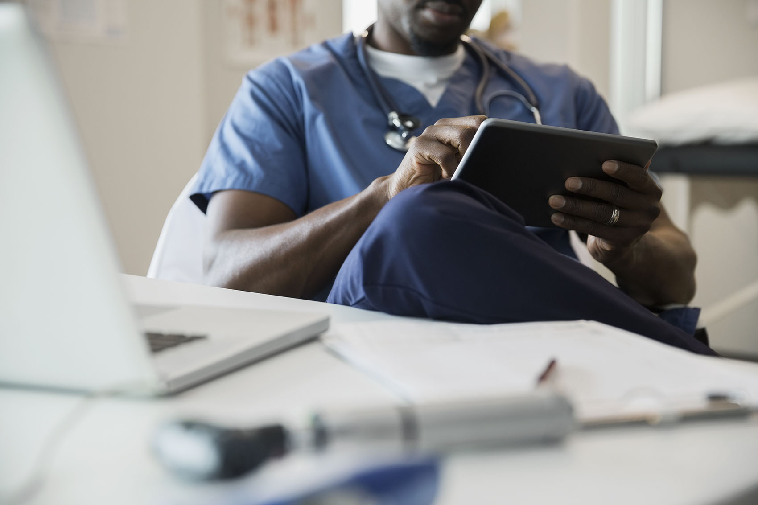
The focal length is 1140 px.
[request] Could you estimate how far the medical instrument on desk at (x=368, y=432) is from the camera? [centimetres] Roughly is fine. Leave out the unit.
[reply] 56
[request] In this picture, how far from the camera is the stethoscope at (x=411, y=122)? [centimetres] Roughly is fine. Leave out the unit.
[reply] 123
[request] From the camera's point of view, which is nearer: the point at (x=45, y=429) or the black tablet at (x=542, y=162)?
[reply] point at (x=45, y=429)
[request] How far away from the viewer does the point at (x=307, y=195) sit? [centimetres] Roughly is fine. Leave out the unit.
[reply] 127
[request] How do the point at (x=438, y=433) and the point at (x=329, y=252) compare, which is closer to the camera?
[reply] point at (x=438, y=433)
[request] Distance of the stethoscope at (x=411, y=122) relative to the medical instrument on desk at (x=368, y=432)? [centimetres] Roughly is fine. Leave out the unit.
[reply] 70
